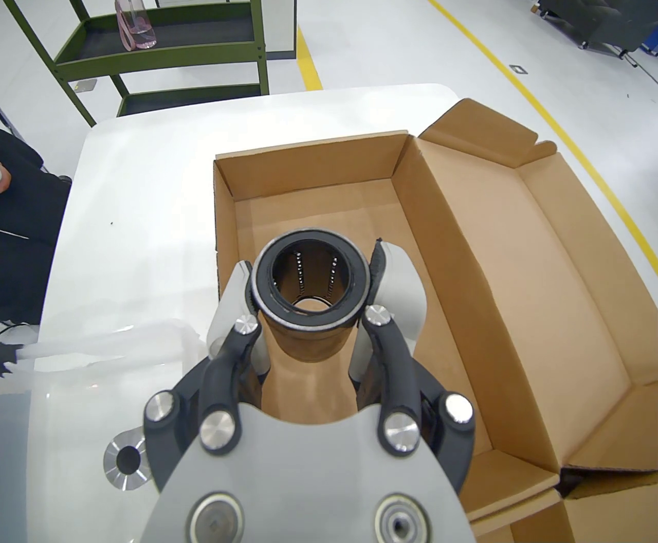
Is the camera closer to the flanged disc at (123, 459) than to the bearing at (308, 319)?
A) Yes
B) No
B
Is the camera closer to point (381, 17) than to point (532, 404)?
A) Yes
B) No
B
Is the camera closer to point (529, 472) than to point (132, 111)?
A) Yes
B) No
A
Is the camera closer to point (393, 334) than to point (145, 40)?
A) No
B) Yes
B
